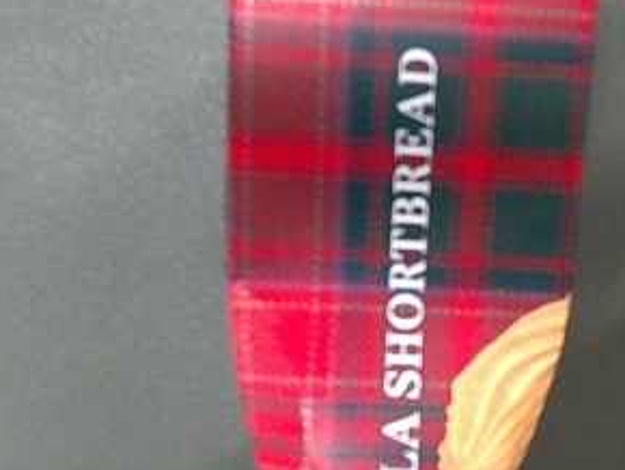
Query: Estimate how far from the lens the surface at (139, 298) is. [cm] A rough figure will do. Return JSON.
Result: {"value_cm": 21}
Query: Report the depth value at the box at (408, 195). [cm] A rough figure will do. Return JSON.
Result: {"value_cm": 9}
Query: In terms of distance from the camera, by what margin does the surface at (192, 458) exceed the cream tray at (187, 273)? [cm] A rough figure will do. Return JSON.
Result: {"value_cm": null}
